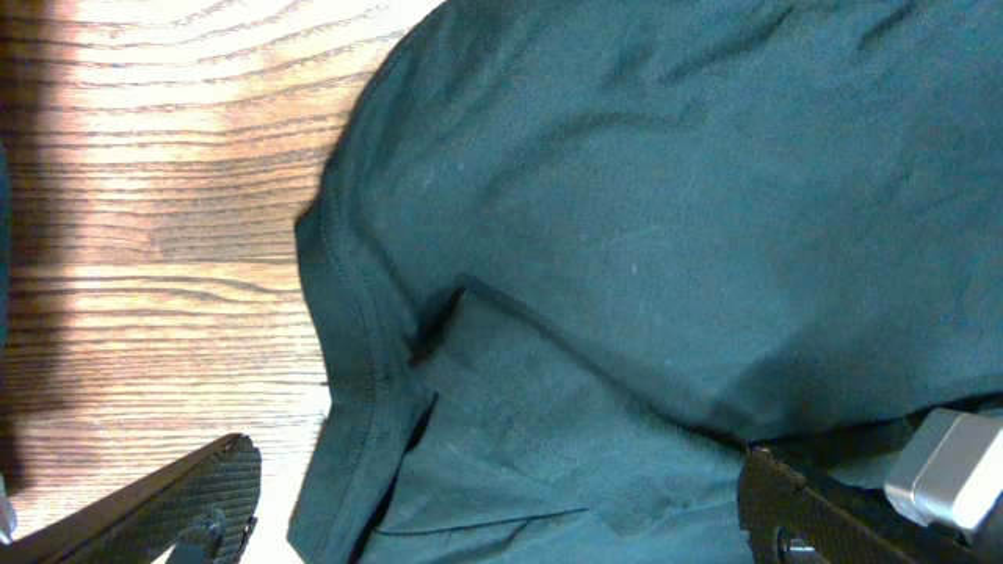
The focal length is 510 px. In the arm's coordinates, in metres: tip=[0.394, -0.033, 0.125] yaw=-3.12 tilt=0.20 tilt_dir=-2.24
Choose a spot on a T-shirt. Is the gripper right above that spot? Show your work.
T-shirt: pixel (674, 204)
Spot straight below the gripper: (462, 271)
Offset right in the picture ≈ 0.094 m
Offset up in the picture ≈ 0.028 m
Picture right, in the arm's axes = (cos(yaw), sin(yaw)) = (cos(-3.12), sin(-3.12)) = (-1.000, -0.022)
Picture up, in the arm's axes = (-sin(yaw), cos(yaw)) = (0.022, -1.000)
Move = offset right · picture right + offset up · picture up = 0.094 · (-1.000, -0.022) + 0.028 · (0.022, -1.000) = (-0.093, -0.030) m
New position = tip + move = (0.394, -0.033) + (-0.093, -0.030) = (0.301, -0.063) m
Length of the move = √((-0.093)² + (-0.030)²) = 0.098 m
Lined up (within 0.02 m)? 0.098 ≥ 0.02, so no
